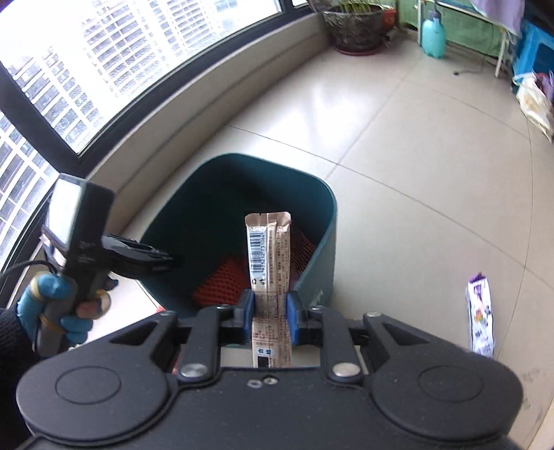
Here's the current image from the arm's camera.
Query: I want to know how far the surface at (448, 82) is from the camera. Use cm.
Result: 73.1
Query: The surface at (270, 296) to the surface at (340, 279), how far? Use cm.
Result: 39.2
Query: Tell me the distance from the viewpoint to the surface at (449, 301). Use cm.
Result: 41.0
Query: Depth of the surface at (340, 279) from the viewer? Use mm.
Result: 496
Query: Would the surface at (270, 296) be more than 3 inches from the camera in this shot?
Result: Yes
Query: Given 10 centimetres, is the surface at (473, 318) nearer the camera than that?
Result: No
